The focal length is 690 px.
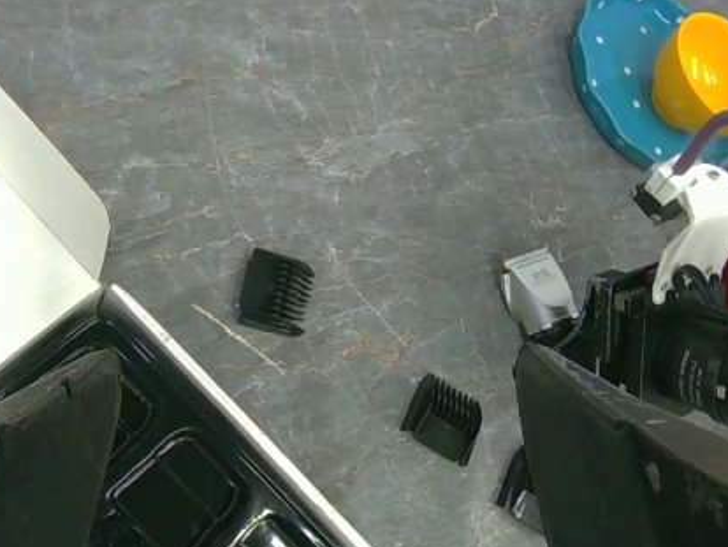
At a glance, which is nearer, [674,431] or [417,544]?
[674,431]

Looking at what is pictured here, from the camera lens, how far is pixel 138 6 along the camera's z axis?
45.2 centimetres

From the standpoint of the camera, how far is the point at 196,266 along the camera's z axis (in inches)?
16.41

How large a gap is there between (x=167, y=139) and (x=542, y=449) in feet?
1.180

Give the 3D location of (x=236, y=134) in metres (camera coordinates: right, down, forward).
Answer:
(-0.085, -0.092, 0.456)

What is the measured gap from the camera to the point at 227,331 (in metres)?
0.414

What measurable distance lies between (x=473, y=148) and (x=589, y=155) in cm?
12.0

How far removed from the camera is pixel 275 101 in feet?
1.565

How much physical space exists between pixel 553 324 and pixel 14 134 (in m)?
0.356

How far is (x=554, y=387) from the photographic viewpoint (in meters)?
0.127

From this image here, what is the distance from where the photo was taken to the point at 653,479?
0.296 ft

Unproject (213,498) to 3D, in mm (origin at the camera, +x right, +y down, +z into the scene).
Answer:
(-75, 112, 340)

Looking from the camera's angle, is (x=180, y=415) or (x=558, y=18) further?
(x=558, y=18)

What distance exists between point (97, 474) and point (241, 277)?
0.984 feet

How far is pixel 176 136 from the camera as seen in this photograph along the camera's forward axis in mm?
437

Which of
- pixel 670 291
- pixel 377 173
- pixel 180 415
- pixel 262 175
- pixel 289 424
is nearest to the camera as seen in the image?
pixel 180 415

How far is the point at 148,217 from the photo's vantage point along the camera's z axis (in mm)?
413

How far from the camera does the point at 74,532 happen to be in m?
0.119

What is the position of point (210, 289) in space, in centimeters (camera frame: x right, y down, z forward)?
(-9.4, 1.0, 41.7)

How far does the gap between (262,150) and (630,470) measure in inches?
15.56

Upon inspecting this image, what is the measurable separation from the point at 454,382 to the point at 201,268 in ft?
0.612

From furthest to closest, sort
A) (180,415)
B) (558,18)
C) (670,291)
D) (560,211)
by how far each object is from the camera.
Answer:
1. (558,18)
2. (560,211)
3. (670,291)
4. (180,415)

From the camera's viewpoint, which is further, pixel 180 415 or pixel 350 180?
pixel 350 180
